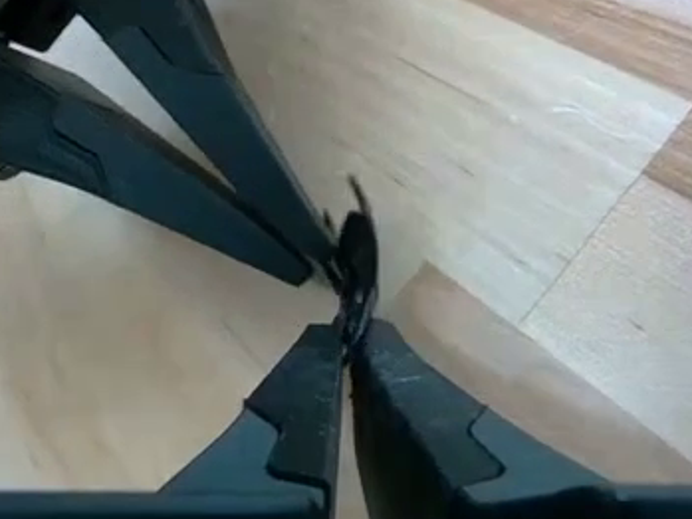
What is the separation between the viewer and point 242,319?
130 mm

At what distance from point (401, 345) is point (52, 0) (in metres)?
0.10

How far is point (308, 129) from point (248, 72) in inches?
0.95

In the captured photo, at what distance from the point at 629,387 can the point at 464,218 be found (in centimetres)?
3.7

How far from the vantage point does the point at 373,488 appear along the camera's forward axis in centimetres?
9.1

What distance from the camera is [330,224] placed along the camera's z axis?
0.13m

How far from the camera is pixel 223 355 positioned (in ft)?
0.43

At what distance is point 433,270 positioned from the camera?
0.376 ft

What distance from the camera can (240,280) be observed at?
13.3 centimetres

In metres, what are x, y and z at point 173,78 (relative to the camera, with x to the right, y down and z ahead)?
(-0.028, -0.029, 0.102)

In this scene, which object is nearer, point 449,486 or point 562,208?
point 449,486

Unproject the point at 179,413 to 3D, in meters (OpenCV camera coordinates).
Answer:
(-0.035, 0.032, 0.132)

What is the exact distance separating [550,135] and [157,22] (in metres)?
0.07

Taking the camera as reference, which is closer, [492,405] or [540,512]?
[540,512]

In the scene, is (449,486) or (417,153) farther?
(417,153)

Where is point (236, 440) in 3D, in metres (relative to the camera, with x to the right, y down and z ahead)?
(-0.011, 0.019, 0.066)

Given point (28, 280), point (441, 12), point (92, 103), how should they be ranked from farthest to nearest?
point (28, 280), point (441, 12), point (92, 103)

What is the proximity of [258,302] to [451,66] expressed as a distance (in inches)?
2.30

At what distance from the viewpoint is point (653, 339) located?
97 millimetres

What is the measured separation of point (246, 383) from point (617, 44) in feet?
0.29

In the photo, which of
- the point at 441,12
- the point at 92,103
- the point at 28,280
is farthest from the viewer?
the point at 28,280

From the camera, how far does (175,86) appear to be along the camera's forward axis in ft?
0.34

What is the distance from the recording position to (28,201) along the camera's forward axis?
0.562 ft
